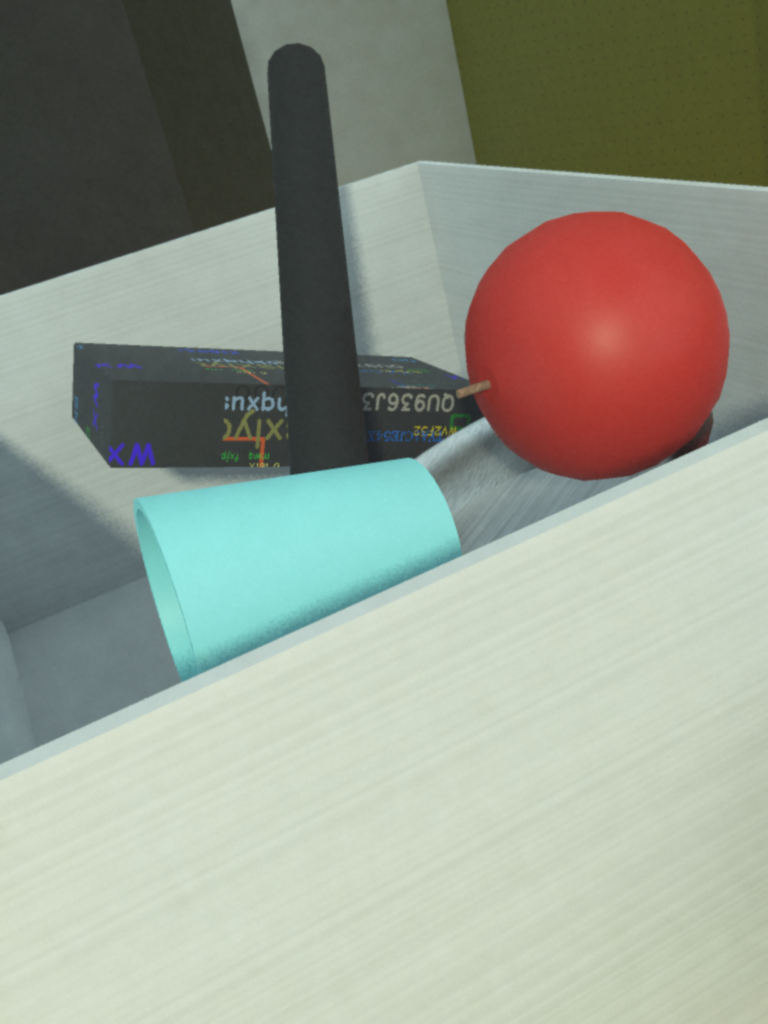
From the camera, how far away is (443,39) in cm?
419.0

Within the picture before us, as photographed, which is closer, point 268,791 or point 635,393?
point 268,791

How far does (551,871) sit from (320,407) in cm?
16.6

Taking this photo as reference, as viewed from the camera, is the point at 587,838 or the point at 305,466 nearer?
the point at 587,838

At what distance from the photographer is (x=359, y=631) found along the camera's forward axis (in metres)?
0.169

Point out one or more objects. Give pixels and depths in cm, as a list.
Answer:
- cup [285,553]: 26.4 cm

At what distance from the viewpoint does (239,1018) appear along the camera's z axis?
7.29 inches

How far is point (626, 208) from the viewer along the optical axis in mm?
414

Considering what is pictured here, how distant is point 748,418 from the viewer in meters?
0.396

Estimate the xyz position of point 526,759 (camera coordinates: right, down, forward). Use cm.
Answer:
(2.7, 4.6, 19.4)

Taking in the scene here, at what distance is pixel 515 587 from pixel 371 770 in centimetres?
4.0

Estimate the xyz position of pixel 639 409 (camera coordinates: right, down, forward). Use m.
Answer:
(0.069, -0.028, 0.281)

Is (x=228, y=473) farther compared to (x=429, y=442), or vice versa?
(x=228, y=473)

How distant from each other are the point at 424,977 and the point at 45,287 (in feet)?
1.325

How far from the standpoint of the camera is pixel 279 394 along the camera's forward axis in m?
0.428

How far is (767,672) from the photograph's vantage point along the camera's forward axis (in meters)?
0.214

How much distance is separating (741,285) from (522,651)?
23.8cm

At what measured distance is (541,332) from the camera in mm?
280
